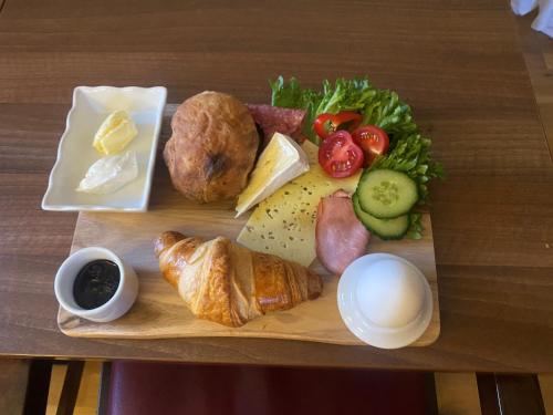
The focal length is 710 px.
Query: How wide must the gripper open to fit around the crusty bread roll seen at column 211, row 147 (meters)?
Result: 0.069 m wide.
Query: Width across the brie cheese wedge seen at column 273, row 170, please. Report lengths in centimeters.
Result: I'd say 3.0 cm.
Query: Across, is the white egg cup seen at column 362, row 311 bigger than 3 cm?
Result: Yes
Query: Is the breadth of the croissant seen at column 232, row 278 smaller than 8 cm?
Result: Yes
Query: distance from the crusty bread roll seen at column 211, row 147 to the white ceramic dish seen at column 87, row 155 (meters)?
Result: The distance is about 0.120 m.
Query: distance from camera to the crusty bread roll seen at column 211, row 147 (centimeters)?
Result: Its depth is about 54.9 cm.
